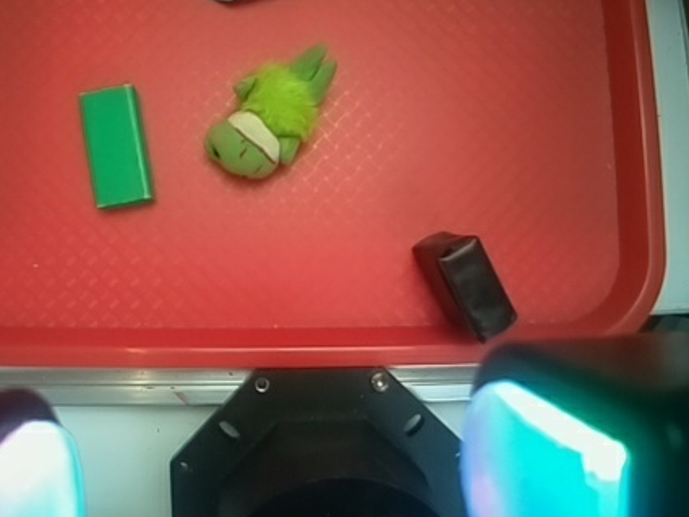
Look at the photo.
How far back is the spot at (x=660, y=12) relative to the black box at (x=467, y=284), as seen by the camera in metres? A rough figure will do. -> 0.06
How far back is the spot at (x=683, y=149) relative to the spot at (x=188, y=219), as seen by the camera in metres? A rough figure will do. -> 0.05
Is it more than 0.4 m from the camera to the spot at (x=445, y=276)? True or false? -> False
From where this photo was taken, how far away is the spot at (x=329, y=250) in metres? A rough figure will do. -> 0.30
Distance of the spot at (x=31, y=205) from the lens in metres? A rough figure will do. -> 0.28
